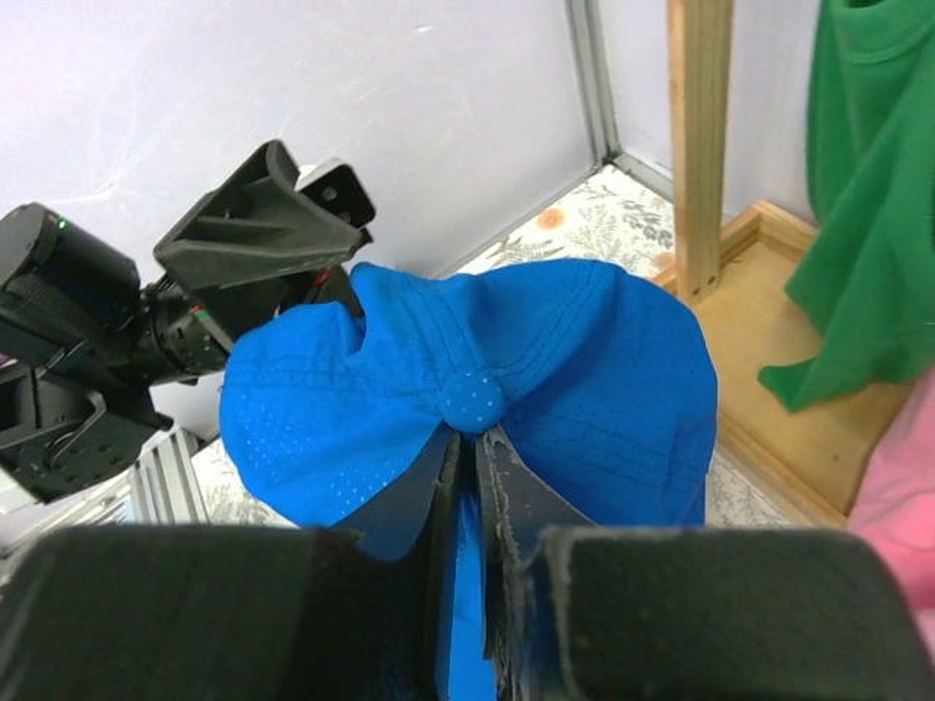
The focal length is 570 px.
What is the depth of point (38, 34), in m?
0.462
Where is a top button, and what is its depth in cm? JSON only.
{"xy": [472, 405], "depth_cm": 13.2}
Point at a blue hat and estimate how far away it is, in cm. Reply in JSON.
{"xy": [573, 354], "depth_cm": 15.6}
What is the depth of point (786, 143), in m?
0.555
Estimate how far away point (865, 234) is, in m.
0.294
